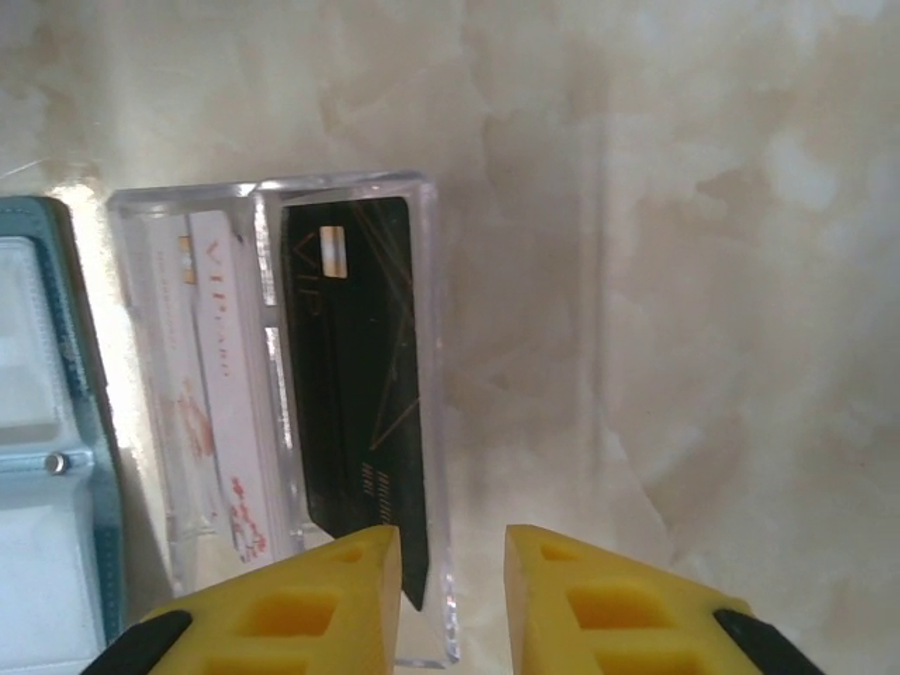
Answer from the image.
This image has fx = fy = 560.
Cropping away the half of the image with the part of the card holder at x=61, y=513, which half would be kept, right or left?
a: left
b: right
b: right
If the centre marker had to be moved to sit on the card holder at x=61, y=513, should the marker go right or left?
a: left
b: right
a: left
